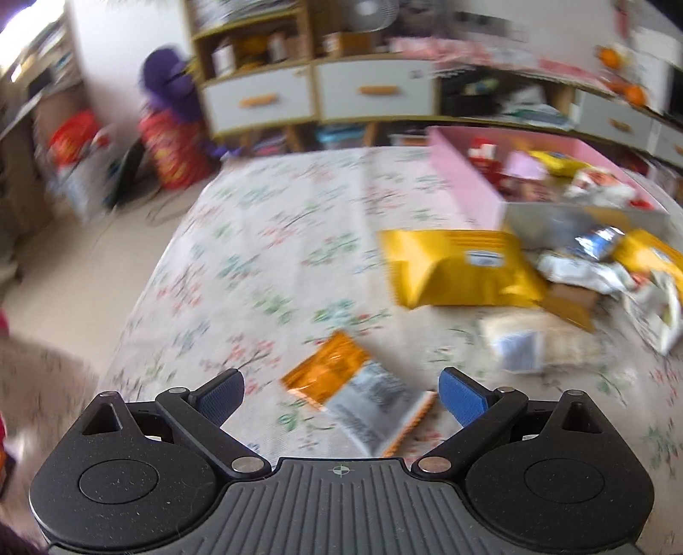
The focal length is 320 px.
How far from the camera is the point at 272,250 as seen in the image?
0.273 metres

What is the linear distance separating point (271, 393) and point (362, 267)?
119mm

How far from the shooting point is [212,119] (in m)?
0.932

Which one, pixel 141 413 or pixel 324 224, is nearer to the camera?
pixel 141 413

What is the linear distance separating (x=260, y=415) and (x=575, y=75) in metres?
1.357

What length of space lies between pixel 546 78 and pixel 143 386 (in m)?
1.291

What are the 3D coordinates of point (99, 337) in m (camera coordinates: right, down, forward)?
(-0.671, 0.116, 0.686)

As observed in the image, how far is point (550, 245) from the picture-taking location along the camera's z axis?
9.32 inches

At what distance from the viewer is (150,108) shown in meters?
0.935

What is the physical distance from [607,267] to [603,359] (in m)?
0.065

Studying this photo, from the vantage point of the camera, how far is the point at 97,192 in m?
1.084

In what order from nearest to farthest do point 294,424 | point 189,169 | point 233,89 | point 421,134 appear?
point 294,424, point 233,89, point 421,134, point 189,169

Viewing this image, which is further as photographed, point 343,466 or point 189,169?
point 189,169

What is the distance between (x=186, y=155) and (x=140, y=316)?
112.0 centimetres

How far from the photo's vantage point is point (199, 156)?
1.117 metres

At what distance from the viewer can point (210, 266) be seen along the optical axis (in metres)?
0.267

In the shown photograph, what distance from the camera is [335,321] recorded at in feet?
0.698

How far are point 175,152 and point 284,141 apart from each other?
0.453 meters

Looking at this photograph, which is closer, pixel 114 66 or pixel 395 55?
pixel 395 55

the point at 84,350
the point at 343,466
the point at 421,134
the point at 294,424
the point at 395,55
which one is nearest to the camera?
the point at 343,466

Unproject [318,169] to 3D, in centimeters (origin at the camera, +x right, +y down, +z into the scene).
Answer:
(-3.1, -15.9, 38.0)

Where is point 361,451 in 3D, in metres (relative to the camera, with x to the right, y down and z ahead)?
(0.010, 0.080, 0.149)

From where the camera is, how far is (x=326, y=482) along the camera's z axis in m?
0.055
